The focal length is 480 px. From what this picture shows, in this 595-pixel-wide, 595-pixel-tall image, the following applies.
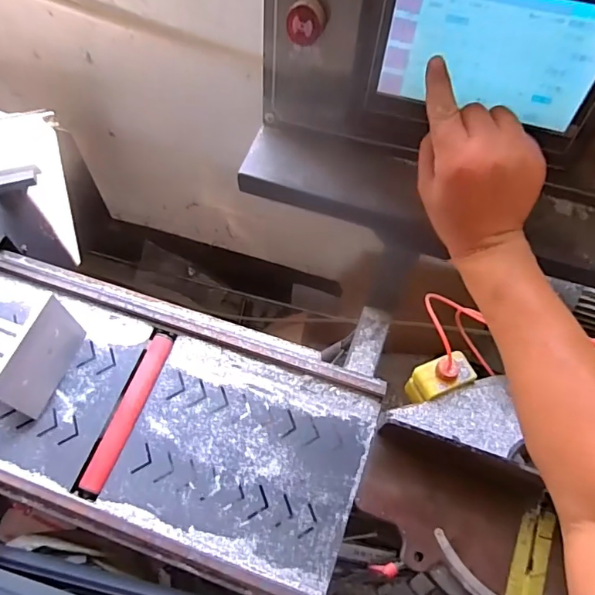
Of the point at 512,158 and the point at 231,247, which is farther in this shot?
the point at 231,247

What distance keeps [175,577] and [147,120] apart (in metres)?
1.026

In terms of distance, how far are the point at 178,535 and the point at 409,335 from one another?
3.435 feet

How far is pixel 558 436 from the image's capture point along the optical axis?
33.9 cm

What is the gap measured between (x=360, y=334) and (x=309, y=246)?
553mm

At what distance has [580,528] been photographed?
31.3 cm

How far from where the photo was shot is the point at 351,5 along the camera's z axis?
0.402 meters

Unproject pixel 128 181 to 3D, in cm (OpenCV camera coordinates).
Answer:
(-48.6, -32.4, 141.7)

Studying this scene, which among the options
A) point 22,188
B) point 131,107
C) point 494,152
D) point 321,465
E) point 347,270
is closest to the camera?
point 494,152

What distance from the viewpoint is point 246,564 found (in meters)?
0.718

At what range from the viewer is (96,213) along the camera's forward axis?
1290mm

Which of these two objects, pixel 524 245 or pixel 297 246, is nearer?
pixel 524 245

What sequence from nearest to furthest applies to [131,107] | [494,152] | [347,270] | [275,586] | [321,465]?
[494,152], [275,586], [321,465], [131,107], [347,270]

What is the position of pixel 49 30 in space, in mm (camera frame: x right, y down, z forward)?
(-524, -552, 1068)

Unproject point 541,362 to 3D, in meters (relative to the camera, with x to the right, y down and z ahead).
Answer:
(0.177, 0.049, 0.356)

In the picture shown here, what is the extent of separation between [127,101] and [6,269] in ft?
1.587

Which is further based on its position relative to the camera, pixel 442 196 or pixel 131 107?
pixel 131 107

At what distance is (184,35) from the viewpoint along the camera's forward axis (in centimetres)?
101.0

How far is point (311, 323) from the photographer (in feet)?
4.791

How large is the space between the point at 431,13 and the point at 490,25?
43mm

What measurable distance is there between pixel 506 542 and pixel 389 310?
47.3 cm

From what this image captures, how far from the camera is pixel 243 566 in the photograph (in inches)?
28.19

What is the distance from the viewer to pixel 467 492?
0.742 m
